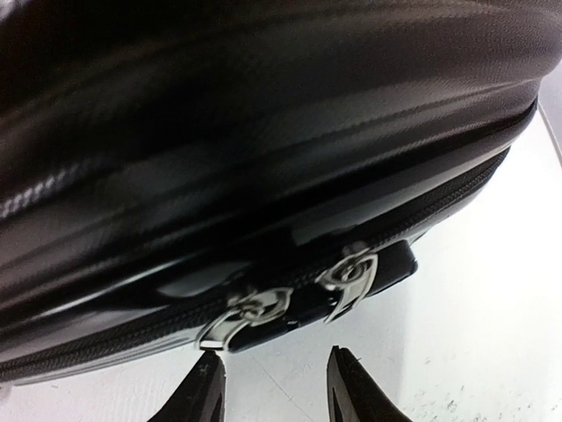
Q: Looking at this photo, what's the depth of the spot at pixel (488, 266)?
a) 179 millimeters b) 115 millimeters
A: a)
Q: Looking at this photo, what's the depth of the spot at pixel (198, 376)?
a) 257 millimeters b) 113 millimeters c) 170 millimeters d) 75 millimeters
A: d)
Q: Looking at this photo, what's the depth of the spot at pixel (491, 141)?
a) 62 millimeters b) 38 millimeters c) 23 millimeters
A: a)
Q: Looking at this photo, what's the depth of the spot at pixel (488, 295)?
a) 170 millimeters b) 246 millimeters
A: a)
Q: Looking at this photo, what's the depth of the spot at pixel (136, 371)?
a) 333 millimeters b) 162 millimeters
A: b)
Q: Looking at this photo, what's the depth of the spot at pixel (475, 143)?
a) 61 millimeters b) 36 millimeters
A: a)
